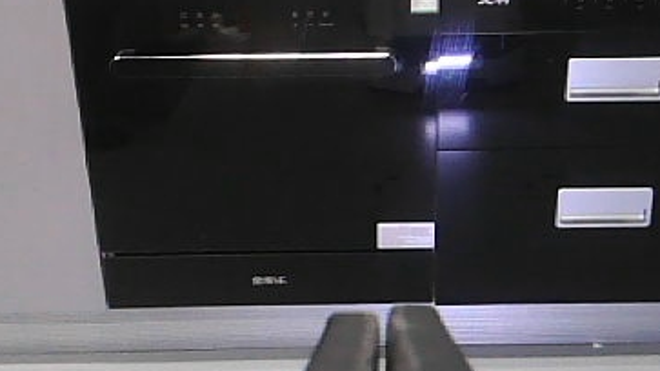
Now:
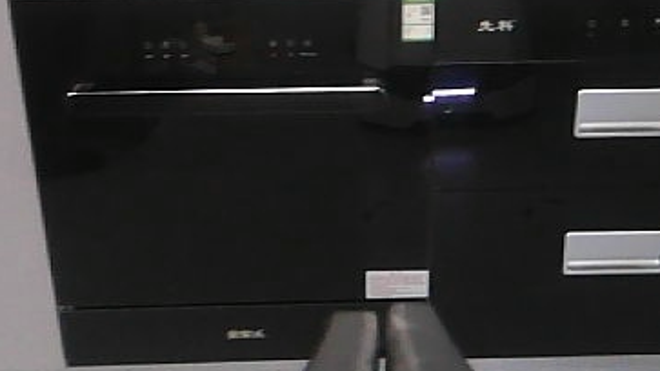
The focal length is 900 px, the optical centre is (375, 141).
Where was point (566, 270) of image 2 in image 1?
[559, 223]
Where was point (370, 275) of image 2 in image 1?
[381, 227]
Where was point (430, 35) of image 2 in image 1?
[434, 8]
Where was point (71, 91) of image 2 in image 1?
[116, 56]
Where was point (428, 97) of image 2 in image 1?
[431, 64]
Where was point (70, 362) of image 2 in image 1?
[111, 304]
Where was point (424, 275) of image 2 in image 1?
[430, 227]
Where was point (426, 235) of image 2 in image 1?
[431, 190]
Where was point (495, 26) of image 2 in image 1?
[493, 0]
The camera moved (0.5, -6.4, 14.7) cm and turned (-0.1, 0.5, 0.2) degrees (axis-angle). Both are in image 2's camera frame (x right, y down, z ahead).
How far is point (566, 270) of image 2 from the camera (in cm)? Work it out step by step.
Same point in image 1: (559, 223)
Lens distortion: small
With the camera's turn undone = (559, 223) rotated by (0.1, -0.5, -0.2) degrees = (551, 221)
Parallax in y = 221 - 270 = -49 px
Pixels from centre = 221 - 141 = 80 px
Depth = (focal length × move down - pixels from centre × move ahead) / parallax = (900 × (-6.4) - 80 × 14.7) / (-49) = (-5760 - 1176) / (-49) = -6936 / (-49) = 141.6 cm
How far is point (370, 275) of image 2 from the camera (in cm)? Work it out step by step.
Same point in image 1: (381, 227)
Lens distortion: small
With the camera's turn undone = (381, 227) rotated by (0.1, -0.5, -0.2) degrees = (373, 225)
Parallax in y = 225 - 275 = -50 px
Pixels from centre = 225 - 141 = 84 px
Depth = (focal length × move down - pixels from centre × move ahead) / parallax = (900 × (-6.4) - 84 × 14.7) / (-50) = (-5760 - 1234.8) / (-50) = -6994.8 / (-50) = 139.9 cm
